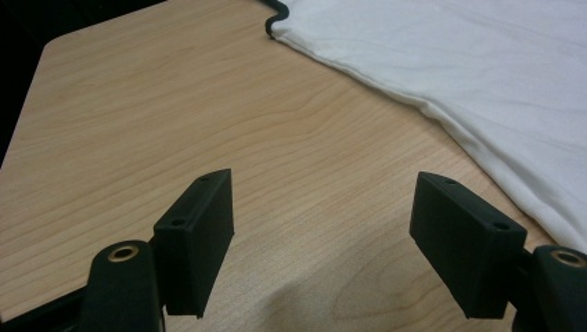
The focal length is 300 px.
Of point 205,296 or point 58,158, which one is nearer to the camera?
point 205,296

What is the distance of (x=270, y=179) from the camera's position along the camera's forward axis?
16.0cm

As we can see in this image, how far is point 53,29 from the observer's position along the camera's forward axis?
3.278 ft

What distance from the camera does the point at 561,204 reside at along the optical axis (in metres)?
0.118

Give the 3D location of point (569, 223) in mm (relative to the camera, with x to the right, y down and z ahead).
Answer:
(107, 22, 115)

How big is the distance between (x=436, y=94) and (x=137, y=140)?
0.638ft

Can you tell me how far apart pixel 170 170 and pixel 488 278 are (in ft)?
0.535

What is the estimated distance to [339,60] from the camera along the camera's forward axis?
0.225m

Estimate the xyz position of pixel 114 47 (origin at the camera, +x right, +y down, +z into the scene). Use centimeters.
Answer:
(-20.3, -13.4, 33.8)

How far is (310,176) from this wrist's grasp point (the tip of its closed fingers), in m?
0.043

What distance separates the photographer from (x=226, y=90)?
231 millimetres

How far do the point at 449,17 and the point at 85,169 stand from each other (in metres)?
0.297

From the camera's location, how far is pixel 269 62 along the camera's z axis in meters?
0.248

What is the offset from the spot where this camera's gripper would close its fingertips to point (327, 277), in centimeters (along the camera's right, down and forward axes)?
(0.4, 3.7, 0.6)

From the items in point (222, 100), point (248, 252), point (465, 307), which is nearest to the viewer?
point (465, 307)

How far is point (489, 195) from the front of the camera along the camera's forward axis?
130 millimetres

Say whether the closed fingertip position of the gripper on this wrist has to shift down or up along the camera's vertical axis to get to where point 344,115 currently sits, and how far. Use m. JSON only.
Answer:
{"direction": "up", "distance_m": 0.039}

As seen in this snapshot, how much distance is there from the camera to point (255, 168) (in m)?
0.168

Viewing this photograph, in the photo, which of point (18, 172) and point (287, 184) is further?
point (18, 172)

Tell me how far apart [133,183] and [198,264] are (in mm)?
130

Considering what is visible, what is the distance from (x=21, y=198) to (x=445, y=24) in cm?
32.6

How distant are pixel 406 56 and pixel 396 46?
0.055ft

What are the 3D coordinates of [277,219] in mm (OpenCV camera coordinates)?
(-8, 25, 142)

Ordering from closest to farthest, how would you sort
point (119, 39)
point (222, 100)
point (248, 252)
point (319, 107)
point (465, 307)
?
1. point (465, 307)
2. point (248, 252)
3. point (319, 107)
4. point (222, 100)
5. point (119, 39)

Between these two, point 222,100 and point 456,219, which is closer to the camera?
point 456,219

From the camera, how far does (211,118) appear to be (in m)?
0.208

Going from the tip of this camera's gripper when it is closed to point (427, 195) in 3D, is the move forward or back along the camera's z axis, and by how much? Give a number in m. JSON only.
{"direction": "back", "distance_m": 0.024}
